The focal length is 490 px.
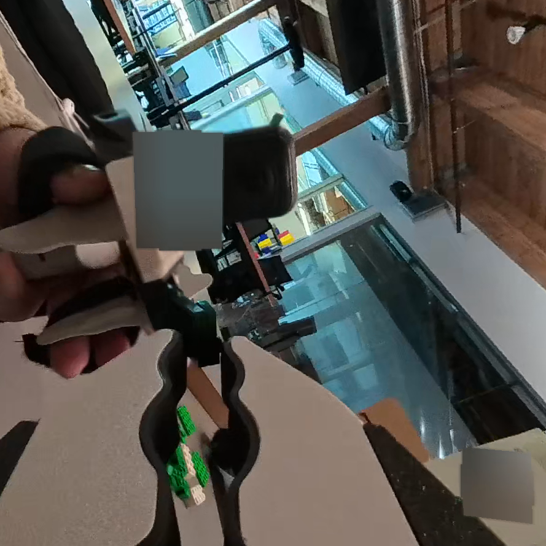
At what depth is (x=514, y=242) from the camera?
5322 mm

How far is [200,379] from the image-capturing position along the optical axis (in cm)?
61.3

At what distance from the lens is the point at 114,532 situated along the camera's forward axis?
0.208ft

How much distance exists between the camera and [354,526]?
0.231ft

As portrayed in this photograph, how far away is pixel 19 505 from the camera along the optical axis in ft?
0.21

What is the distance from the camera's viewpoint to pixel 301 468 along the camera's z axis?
80mm

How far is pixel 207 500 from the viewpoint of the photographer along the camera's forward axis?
0.47 m
